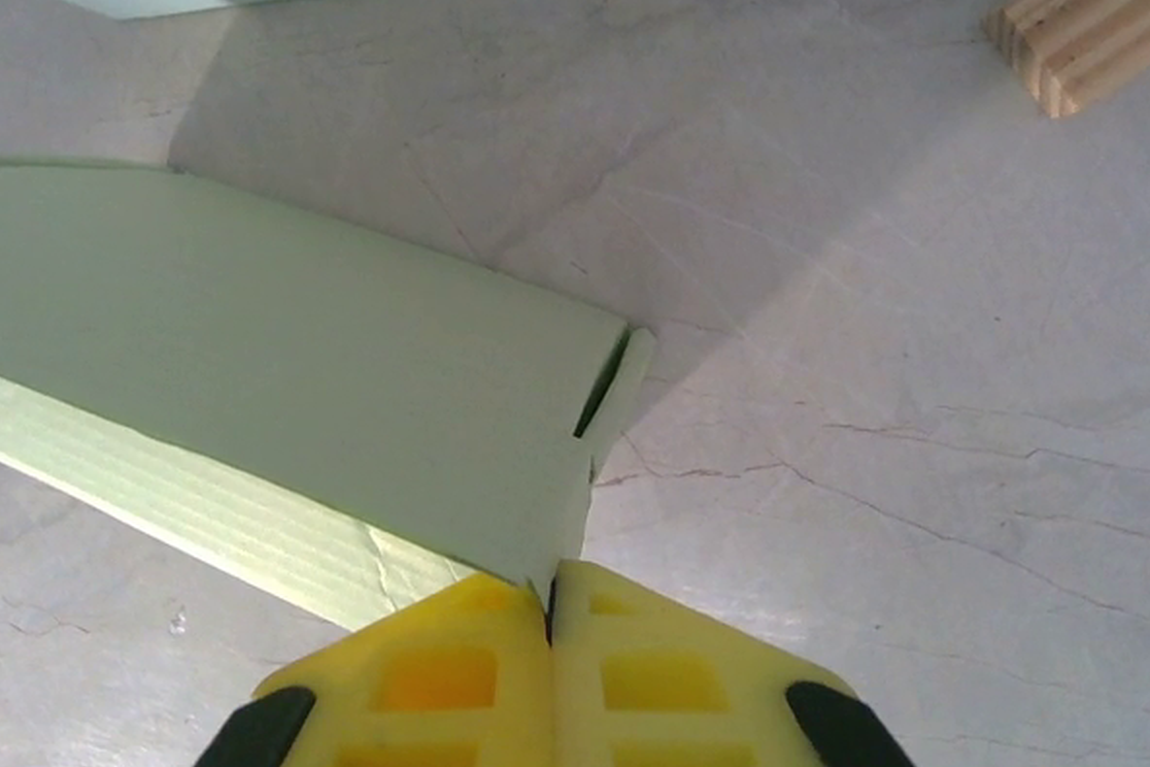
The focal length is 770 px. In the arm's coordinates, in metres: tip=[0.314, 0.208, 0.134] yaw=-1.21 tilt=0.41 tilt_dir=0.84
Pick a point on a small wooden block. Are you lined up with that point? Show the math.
Small wooden block: pixel (1084, 28)
Spot straight below the gripper: (630, 400)
Error right in the picture ~ 0.100 m
Error up in the picture ~ 0.089 m
Picture right, in the arm's axes = (cos(yaw), sin(yaw)) = (cos(-1.21), sin(-1.21)) = (0.353, -0.936)
Picture up, in the arm's axes = (-sin(yaw), cos(yaw)) = (0.936, 0.353)
Move = error right * picture right + error up * picture up = 0.100 * (0.353, -0.936) + 0.089 * (0.936, 0.353) = (0.119, -0.062) m
Target = tip + move = (0.314, 0.208) + (0.119, -0.062) = (0.433, 0.146) m
Distance to move = sqrt(0.119**2 + (-0.062)**2) = 0.134 m
Lined up (within 0.02 m)? 0.134 >= 0.02, so no
